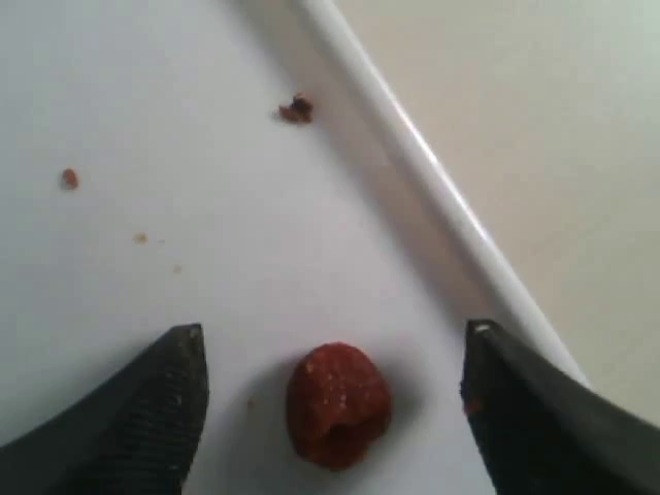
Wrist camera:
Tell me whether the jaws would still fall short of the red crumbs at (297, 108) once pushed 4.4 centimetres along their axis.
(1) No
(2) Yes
1
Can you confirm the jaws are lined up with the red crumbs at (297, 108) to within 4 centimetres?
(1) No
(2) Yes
1
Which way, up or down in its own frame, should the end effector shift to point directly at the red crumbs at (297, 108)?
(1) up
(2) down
1
